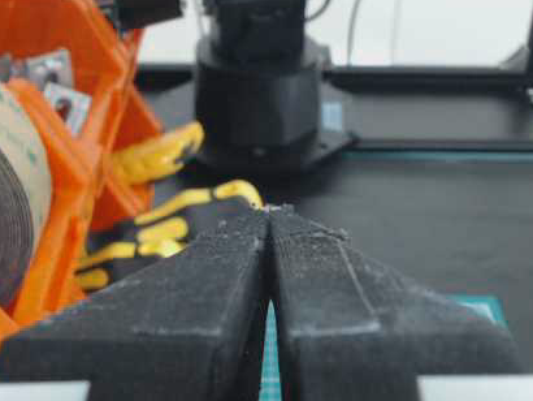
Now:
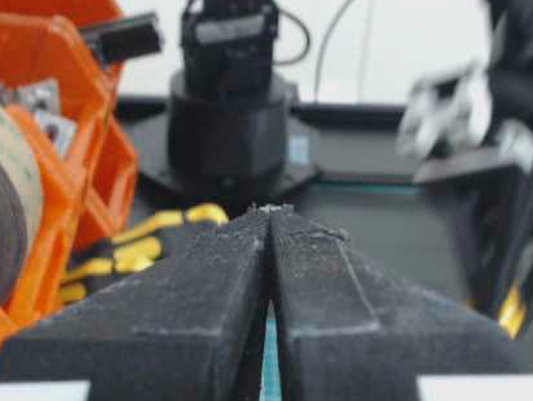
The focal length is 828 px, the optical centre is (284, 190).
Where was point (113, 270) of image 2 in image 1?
[136, 253]
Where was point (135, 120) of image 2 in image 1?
[160, 90]
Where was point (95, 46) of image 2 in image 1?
[111, 11]
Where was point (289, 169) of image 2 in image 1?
[322, 138]
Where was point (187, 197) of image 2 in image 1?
[219, 169]
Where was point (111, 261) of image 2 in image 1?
[134, 243]
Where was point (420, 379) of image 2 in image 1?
on the gripper
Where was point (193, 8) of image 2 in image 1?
out of view
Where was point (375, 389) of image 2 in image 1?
on the gripper
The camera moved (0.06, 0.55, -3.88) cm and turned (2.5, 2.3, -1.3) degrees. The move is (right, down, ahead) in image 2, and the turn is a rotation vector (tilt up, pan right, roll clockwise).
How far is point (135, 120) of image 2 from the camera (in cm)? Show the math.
Same point in image 1: (160, 90)
Lens distortion: small
Without the rotation = (160, 90) rotated by (-2.5, -2.3, 1.3) degrees = (128, 123)
Parallax in x = 128 - 135 = -7 px, too small to triangulate
Estimated depth ≈ 82.7 cm
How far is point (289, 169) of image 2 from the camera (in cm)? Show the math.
Same point in image 1: (322, 138)
Lens distortion: small
Without the rotation = (322, 138) rotated by (-2.5, -2.3, 1.3) degrees = (289, 175)
Parallax in y = 175 - 169 = 6 px, too small to triangulate
Estimated depth ≈ 76.0 cm
